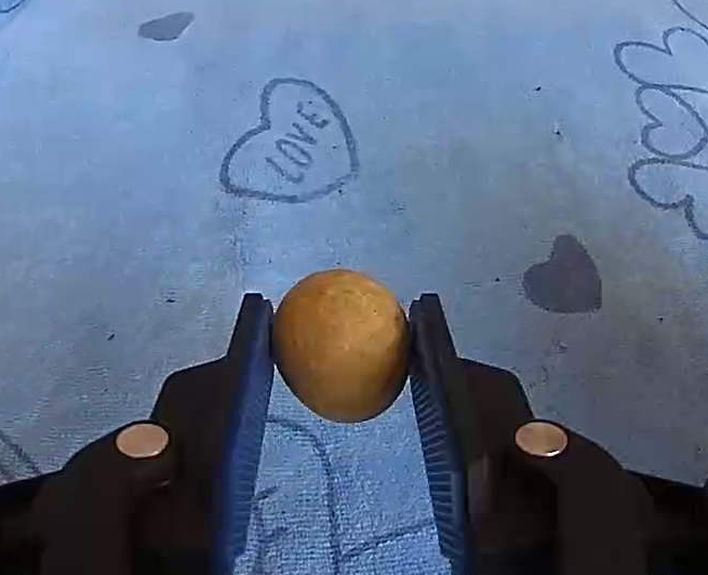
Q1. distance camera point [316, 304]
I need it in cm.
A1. 11.5 centimeters or so.

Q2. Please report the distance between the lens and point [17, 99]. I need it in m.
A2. Depth: 0.287 meters.

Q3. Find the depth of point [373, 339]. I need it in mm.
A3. 114 millimeters or so.

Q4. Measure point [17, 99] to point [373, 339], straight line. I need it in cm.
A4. The distance is about 25.9 centimeters.

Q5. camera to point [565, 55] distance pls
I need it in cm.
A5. Point [565, 55] sits about 32.6 centimeters away.

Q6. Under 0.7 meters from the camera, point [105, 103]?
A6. yes

